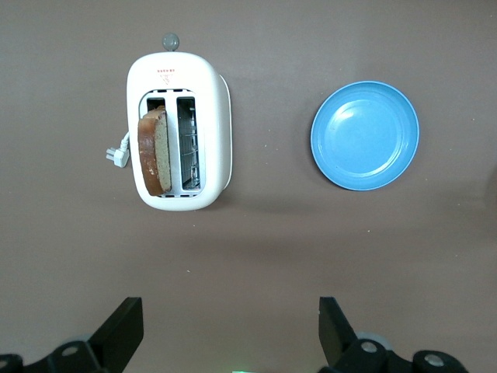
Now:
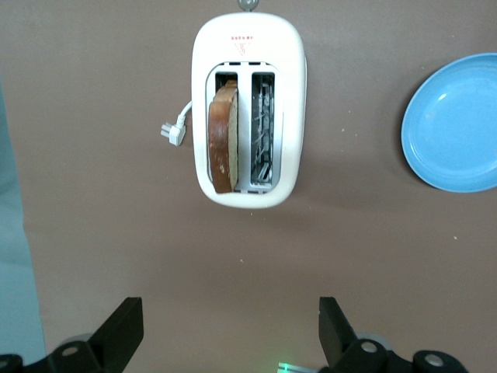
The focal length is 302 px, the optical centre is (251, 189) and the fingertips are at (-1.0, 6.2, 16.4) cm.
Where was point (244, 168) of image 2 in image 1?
[175, 176]
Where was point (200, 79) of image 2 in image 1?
[134, 104]
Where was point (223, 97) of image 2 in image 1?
[151, 115]
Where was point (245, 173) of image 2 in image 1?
[177, 180]
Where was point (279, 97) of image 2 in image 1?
[199, 116]
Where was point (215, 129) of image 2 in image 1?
[144, 139]
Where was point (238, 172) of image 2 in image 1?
[170, 180]
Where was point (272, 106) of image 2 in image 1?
[196, 123]
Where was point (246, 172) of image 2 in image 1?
[177, 179]
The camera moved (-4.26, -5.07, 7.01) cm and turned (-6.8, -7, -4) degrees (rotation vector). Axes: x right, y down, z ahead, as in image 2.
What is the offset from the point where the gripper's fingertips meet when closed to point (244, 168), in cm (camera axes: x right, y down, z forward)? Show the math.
Match in image 1: (175, 176)
Lens distortion: small
Without the rotation = (175, 176) rotated by (6.8, 7, 4) degrees = (215, 136)
Shift in y = 136 - 168 = -32 px
Pixels from centre = 136 - 189 = -53 px
Depth = (focal length × move down - pixels from centre × move ahead) / shift = (302 × (-5.07) - (-53) × 7.01) / (-32) = (-1531.14 - (-371.53)) / (-32) = -1159.61 / (-32) = 36.2 cm
Right of the camera = (x - centre x) × depth / focal length = (244 - 251) × 36.2 / 302 = -0.8 cm
Down from the camera = (y - centre y) × depth / focal length = (168 - 189) × 36.2 / 302 = -2.5 cm
Offset = (right, down, depth) - fingertips = (-0.8, -2.5, 36.2) - (-1.0, 6.2, 16.4) = (0.2, -8.7, 19.8) cm
Between the fingers? no
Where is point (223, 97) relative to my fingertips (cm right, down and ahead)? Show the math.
Match in image 1: (151, 115)
Lens distortion: small
Without the rotation = (151, 115) rotated by (6.8, 7, 4) degrees = (194, 73)
Shift in x = 194 - 223 = -29 px
Pixels from centre = 194 - 251 = -57 px
Depth = (focal length × move right - pixels from centre × move ahead) / shift = (302 × (-4.26) - (-57) × 7.01) / (-29) = (-1286.52 - (-399.57)) / (-29) = -886.95 / (-29) = 30.6 cm
Right of the camera = (x - centre x) × depth / focal length = (223 - 251) × 30.6 / 302 = -2.8 cm
Down from the camera = (y - centre y) × depth / focal length = (97 - 189) × 30.6 / 302 = -9.3 cm
Offset = (right, down, depth) - fingertips = (-2.8, -9.3, 30.6) - (-1.0, 6.2, 16.4) = (-1.8, -15.5, 14.2) cm
Between the fingers? no
